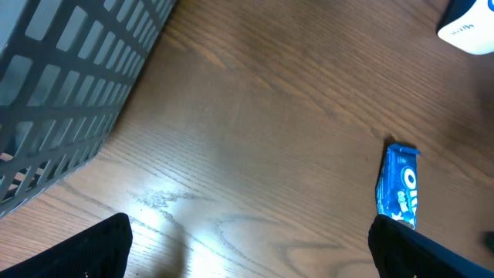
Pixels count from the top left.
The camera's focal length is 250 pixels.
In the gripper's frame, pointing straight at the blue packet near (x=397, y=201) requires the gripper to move down.
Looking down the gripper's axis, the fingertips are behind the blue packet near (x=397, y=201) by 23.6 cm.
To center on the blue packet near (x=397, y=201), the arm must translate right.
